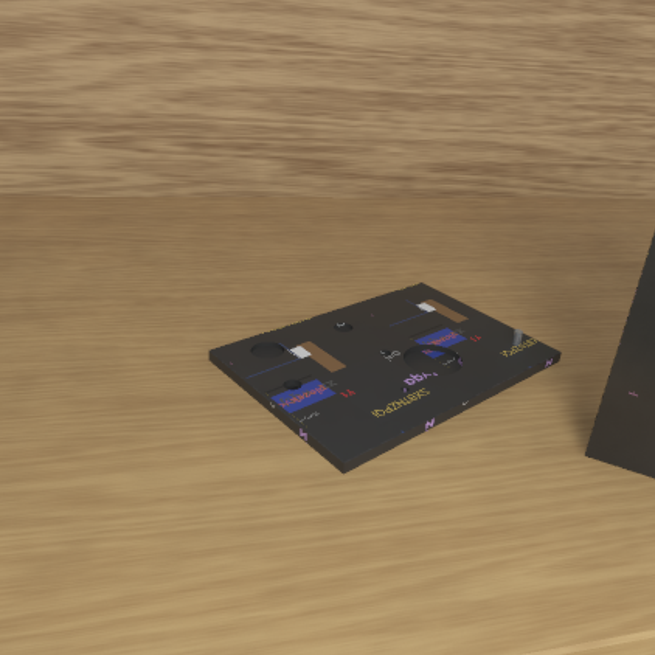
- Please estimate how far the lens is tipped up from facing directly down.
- Around 62 degrees
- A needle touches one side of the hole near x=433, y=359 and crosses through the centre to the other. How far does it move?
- Around 4.1cm
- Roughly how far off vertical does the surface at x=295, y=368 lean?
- Around 90 degrees
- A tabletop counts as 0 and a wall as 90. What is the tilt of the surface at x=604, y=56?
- Around 90 degrees
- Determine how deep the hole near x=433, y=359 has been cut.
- Around 0.5cm
